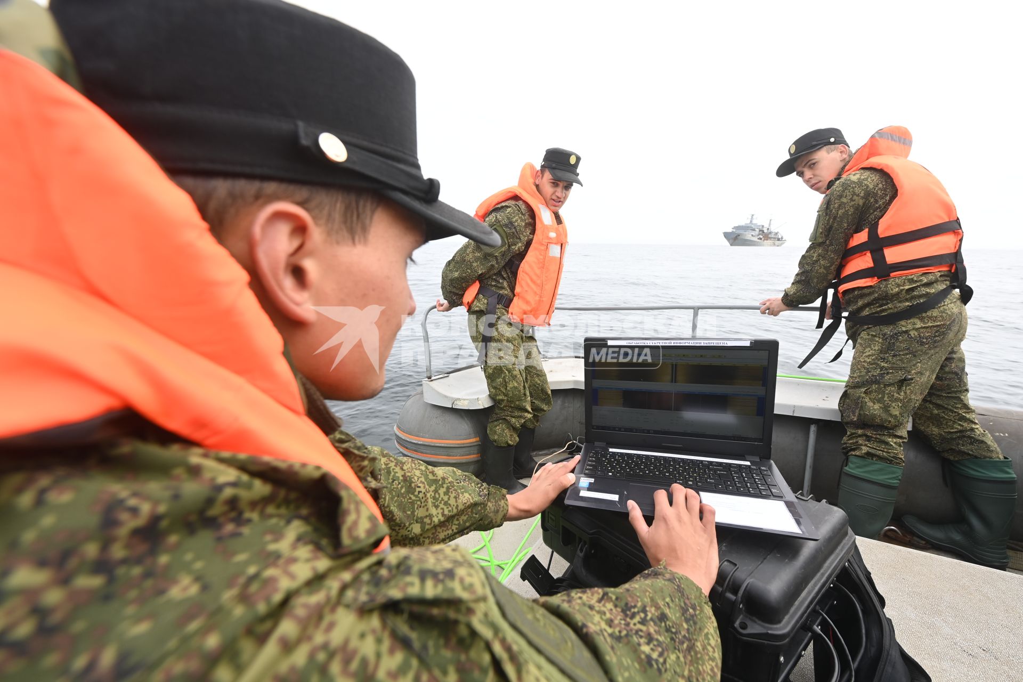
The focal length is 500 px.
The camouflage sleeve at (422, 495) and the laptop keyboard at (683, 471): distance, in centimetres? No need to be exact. I get 52cm.
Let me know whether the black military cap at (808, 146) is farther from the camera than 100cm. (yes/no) Yes
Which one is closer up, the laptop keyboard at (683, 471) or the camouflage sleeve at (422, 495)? Going with the camouflage sleeve.
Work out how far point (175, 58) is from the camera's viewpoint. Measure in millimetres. It's roughly 488mm from the lens.
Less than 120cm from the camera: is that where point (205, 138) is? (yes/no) Yes
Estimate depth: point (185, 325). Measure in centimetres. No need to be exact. Its depth is about 44cm.
